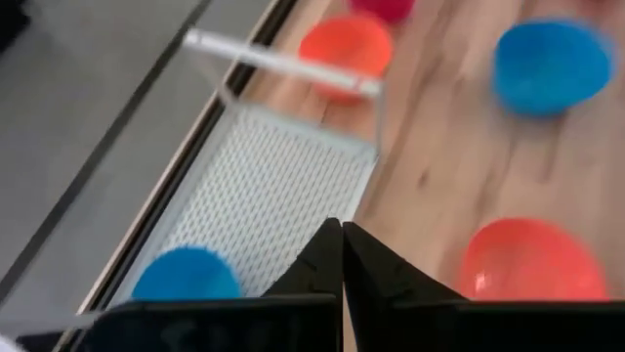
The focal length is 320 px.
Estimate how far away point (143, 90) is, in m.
1.66
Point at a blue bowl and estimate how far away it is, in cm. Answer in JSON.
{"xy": [186, 276], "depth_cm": 36.3}
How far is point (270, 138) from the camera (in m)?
0.42
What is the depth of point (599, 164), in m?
0.35
